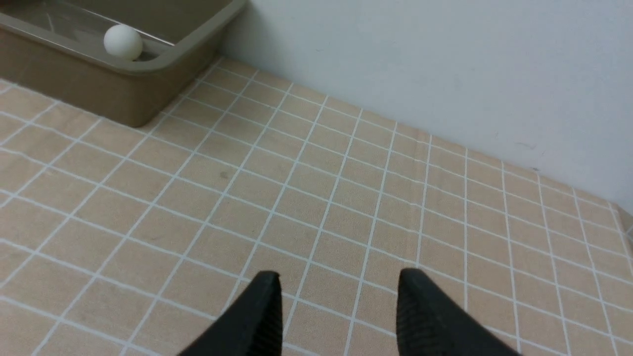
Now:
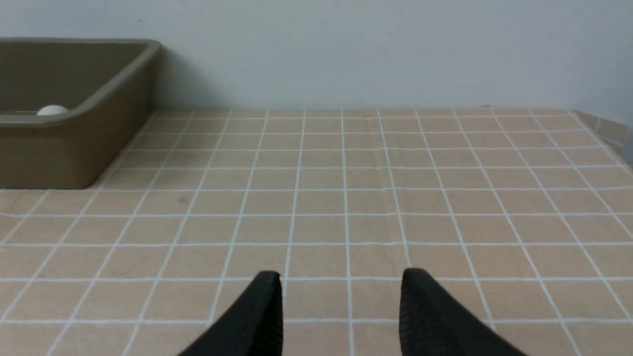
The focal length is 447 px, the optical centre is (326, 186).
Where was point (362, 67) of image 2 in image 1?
[433, 91]
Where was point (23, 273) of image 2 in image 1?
[63, 205]
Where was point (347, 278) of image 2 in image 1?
[351, 317]
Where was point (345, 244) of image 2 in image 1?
[359, 280]
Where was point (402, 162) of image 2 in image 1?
[436, 206]
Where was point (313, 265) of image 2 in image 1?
[325, 292]
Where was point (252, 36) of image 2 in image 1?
[339, 23]
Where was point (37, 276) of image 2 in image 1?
[75, 213]
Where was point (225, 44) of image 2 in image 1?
[310, 20]
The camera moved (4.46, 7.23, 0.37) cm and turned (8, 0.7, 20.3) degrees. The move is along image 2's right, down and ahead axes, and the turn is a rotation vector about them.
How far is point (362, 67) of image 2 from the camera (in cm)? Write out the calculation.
Match in image 1: (433, 91)
Lens distortion: small
With the camera's turn undone = (433, 91) rotated by (-8, -0.7, -20.3) degrees = (397, 124)
Shift in y = 124 - 67 = 57 px
Pixels from centre = 124 - 186 = -62 px
Depth = (focal length * move down - pixels from centre * move ahead) / shift = (447 * 7.23 - (-62) * 0.37) / 57 = (3231.81 - (-22.94)) / 57 = 3254.75 / 57 = 57.1 cm
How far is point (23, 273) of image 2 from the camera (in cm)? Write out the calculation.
Match in image 1: (63, 205)
Lens distortion: small
With the camera's turn undone = (63, 205) rotated by (-8, -0.7, -20.3) degrees = (83, 363)
Shift in y = 363 - 273 = 90 px
Pixels from centre = 363 - 186 = 177 px
Depth = (focal length * move down - pixels from centre * move ahead) / shift = (447 * 7.23 - 177 * 0.37) / 90 = (3231.81 - 65.49) / 90 = 3166.32 / 90 = 35.2 cm
